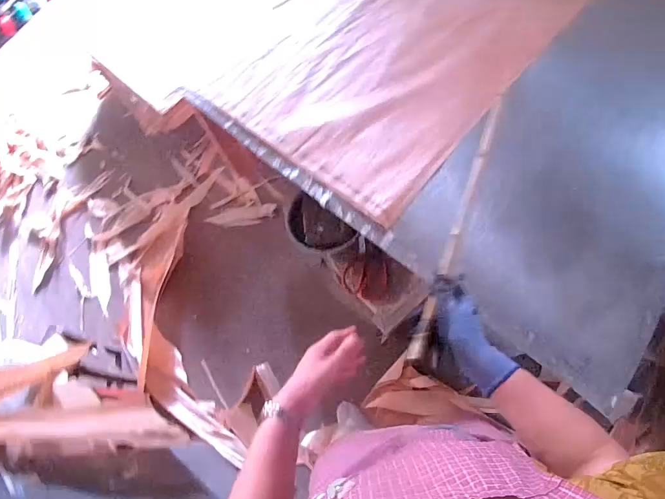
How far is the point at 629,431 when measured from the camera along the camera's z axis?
1032 mm

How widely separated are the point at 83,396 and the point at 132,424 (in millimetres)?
154

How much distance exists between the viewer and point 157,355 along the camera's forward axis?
140.1 cm

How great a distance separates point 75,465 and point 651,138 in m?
1.458

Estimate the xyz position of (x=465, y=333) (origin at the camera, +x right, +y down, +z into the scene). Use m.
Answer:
(0.162, 0.105, 0.464)

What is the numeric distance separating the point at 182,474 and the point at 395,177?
3.008 feet

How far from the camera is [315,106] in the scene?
0.834 m

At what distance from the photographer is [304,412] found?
0.477 metres

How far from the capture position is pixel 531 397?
0.402m

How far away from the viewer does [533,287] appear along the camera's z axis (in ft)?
2.052

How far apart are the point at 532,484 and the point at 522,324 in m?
0.425

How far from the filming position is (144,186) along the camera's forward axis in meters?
1.755

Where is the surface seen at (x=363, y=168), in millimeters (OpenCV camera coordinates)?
(59, -157, 759)

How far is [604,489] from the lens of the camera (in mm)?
186

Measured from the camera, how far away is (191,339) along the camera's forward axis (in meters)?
1.446

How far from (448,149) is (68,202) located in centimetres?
185.2

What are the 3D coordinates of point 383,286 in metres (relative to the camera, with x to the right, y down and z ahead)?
(0.109, 0.080, 0.851)
